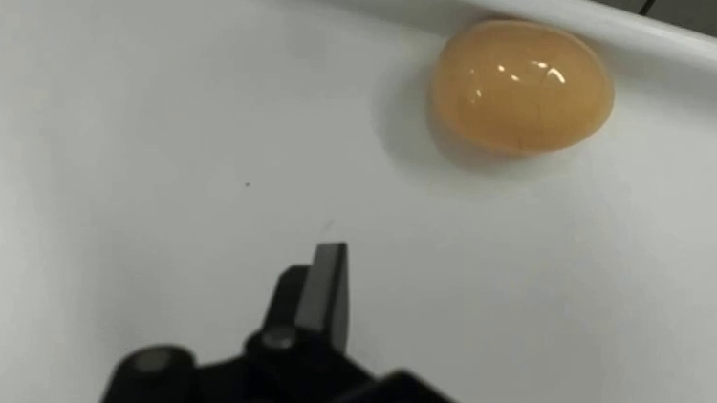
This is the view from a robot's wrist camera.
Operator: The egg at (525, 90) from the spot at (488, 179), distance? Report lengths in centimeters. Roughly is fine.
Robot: 5
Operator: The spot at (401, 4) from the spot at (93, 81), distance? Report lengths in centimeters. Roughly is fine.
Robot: 12
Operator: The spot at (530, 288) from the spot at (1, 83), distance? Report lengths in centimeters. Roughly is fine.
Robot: 21
